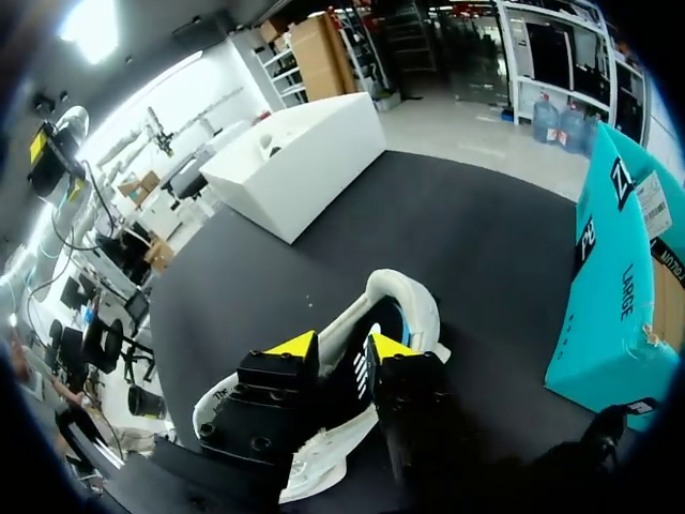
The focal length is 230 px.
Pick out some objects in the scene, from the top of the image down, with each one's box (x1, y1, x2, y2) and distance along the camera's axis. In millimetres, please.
1. white box: [200, 93, 386, 244]; 310 mm
2. brown cardboard box: [144, 238, 174, 272]; 1973 mm

